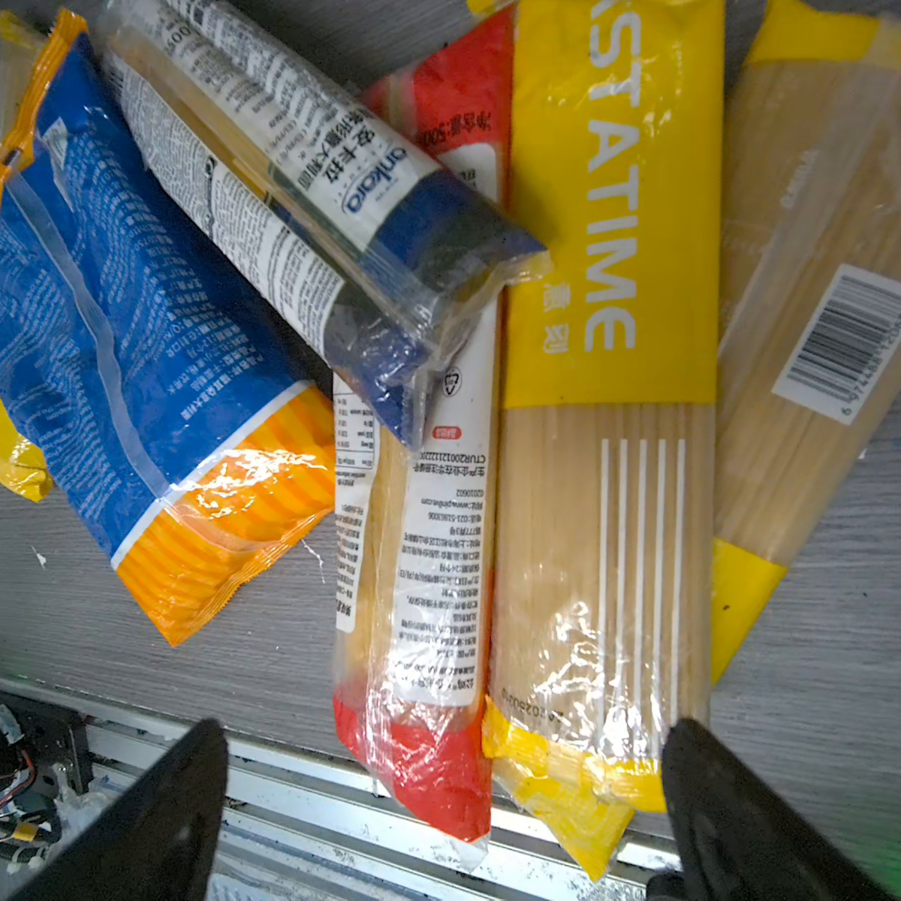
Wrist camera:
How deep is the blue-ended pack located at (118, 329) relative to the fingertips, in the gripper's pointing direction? 19.1 centimetres from the fingertips.
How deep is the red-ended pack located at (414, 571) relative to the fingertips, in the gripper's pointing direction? 8.8 centimetres from the fingertips.
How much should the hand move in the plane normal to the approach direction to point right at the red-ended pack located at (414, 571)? Aligning the claw with the red-ended pack located at (414, 571) in the gripper frame takes 1.2 centimetres to the left and 3.4 centimetres down.
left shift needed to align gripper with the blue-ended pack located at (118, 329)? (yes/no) Yes
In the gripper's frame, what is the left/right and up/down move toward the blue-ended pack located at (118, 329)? Aligning the claw with the blue-ended pack located at (118, 329) in the gripper frame takes 16.2 centimetres to the left and 2.6 centimetres up.
